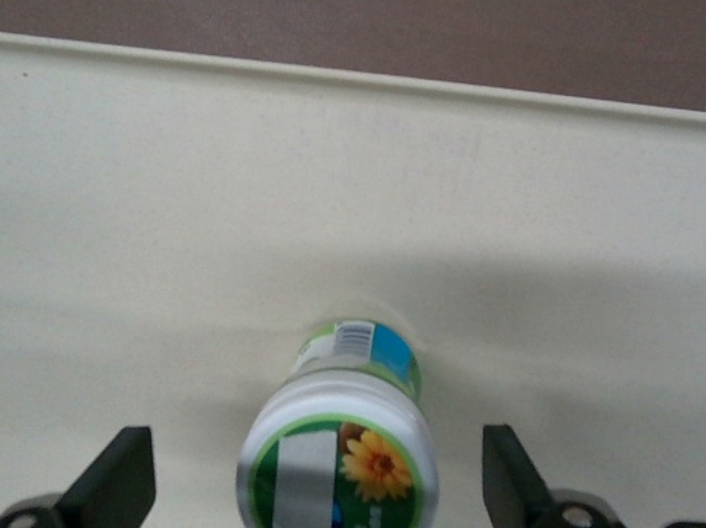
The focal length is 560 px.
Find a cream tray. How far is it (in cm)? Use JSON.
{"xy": [104, 179], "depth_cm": 23.1}
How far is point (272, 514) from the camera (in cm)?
15.2
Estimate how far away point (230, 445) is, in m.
0.240
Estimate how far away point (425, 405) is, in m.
0.232
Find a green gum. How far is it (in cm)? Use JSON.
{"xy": [338, 485], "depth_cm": 14.9}
